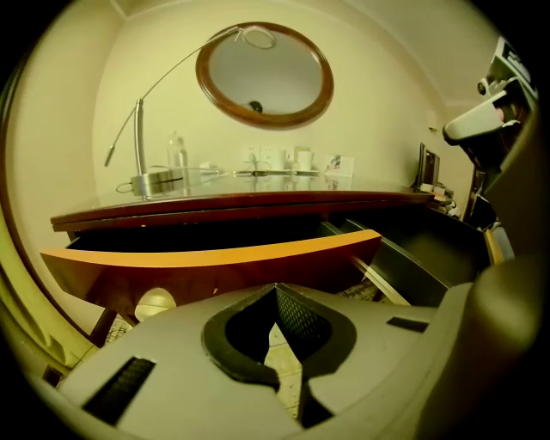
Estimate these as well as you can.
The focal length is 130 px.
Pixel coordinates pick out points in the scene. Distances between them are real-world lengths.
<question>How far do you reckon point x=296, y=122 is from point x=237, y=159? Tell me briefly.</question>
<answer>It comes to 0.381 m.</answer>
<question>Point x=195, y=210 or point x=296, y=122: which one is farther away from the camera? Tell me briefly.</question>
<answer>point x=296, y=122</answer>
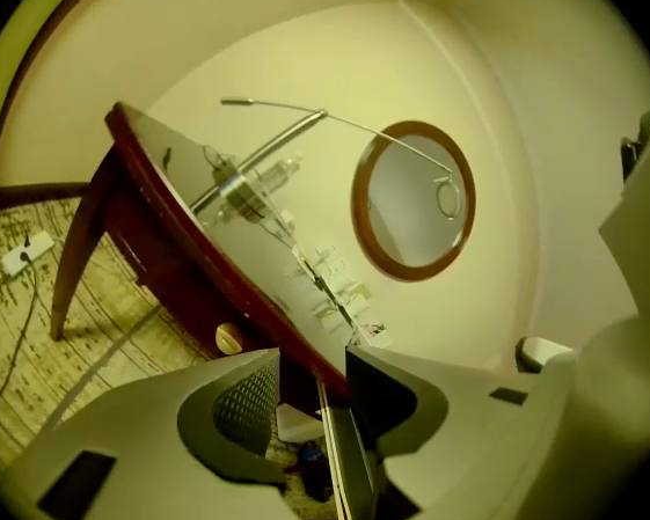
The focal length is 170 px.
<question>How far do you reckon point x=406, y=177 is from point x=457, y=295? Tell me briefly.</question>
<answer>It comes to 0.859 m.</answer>
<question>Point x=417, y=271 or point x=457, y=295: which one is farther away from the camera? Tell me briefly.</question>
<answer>point x=457, y=295</answer>
